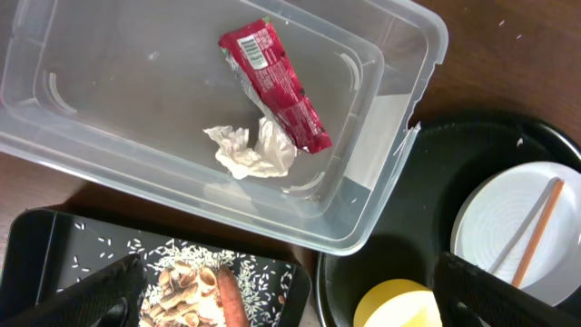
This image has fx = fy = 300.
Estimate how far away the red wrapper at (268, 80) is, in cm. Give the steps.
Actual span ≈ 12.7 cm
Edge pixels: (242, 28), (304, 150)
Span in the image = √((304 - 242)² + (150 - 28)²) = 137 px
Distance = focal length · actual span / span in the image = 300 · 12.7 / 137 = 27.8 cm
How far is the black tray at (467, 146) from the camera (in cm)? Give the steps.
Actual span ≈ 31.0 cm
Edge pixels: (316, 288), (536, 120)
Span in the image = √((536 - 316)² + (288 - 120)²) = 277 px
Distance = focal length · actual span / span in the image = 300 · 31.0 / 277 = 33.6 cm
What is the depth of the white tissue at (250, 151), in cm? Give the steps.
Actual span ≈ 7.3 cm
Edge pixels: (216, 158), (292, 143)
Span in the image = √((292 - 216)² + (158 - 143)²) = 77 px
Distance = focal length · actual span / span in the image = 300 · 7.3 / 77 = 28.4 cm
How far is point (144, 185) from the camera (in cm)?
21.7
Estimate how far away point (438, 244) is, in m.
0.347
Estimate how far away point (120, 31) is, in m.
0.271
